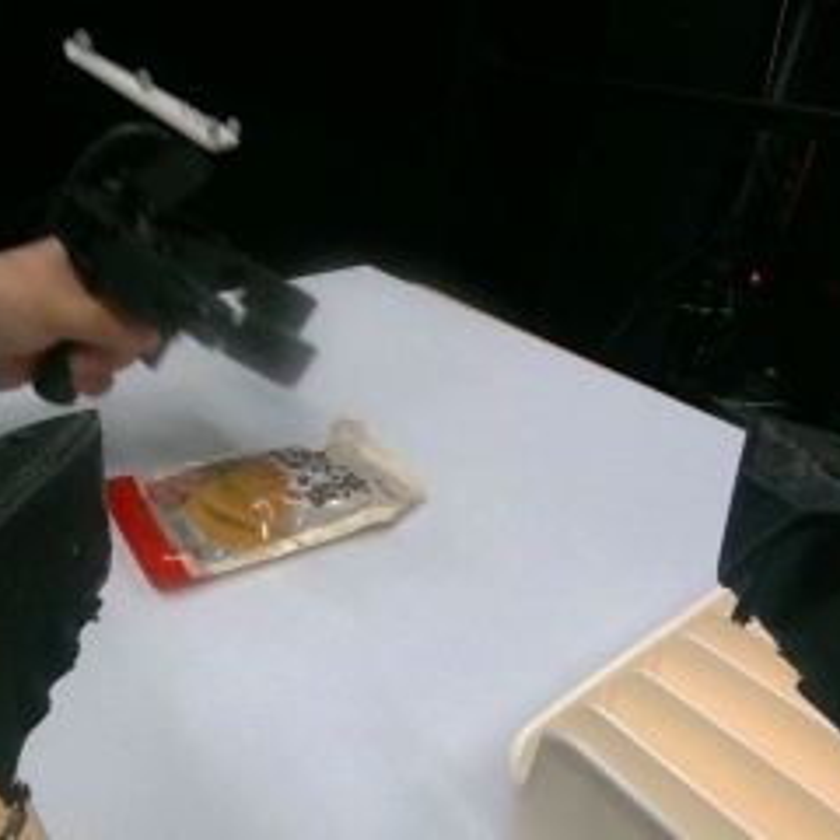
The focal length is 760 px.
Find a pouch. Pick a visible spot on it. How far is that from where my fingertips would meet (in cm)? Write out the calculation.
Where the fingertips would meet: at (398, 463), depth: about 11.2 cm
Pouch: at (274, 502), depth: about 39.1 cm
Forward = object depth - fingertip depth = 39.1 - 11.2 = 27.9 cm
Right of the fingertips: about -4.1 cm
Down from the fingertips: about 3.6 cm
Distance = sqrt(forward^2 + right^2 + down^2) = sqrt(27.9^2 + (-4.1)^2 + 3.6^2) = 28.4 cm
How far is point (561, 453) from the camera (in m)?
0.49
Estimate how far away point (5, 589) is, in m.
0.07
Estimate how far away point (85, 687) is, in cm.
30.3
